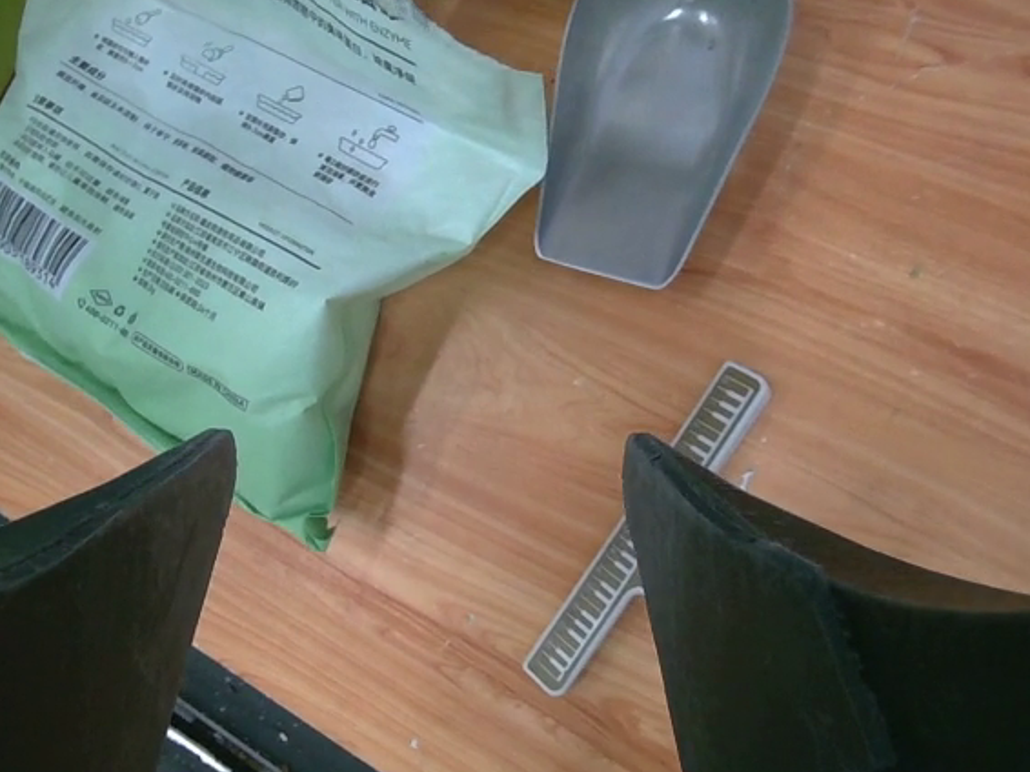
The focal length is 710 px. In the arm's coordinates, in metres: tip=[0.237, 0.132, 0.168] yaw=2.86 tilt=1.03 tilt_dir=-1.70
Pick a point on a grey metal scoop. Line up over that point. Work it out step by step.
Grey metal scoop: at (674, 44)
Where the gripper would land: (530, 454)
Offset right in the image ≈ 0.065 m
Offset up in the image ≈ 0.171 m
Image right, in the arm's axes = (cos(yaw), sin(yaw)) = (cos(2.86), sin(2.86)) = (-0.961, 0.278)
Image up, in the arm's axes = (-sin(yaw), cos(yaw)) = (-0.278, -0.961)
Move = offset right × image right + offset up × image up = 0.065 × (-0.961, 0.278) + 0.171 × (-0.278, -0.961) = (-0.110, -0.146) m
Target = tip + move = (0.237, 0.132) + (-0.110, -0.146) = (0.127, -0.014) m
Length of the move = √((-0.110)² + (-0.146)²) = 0.183 m
Lined up to begin with (within 0.02 m)? 0.183 ≥ 0.02, so no
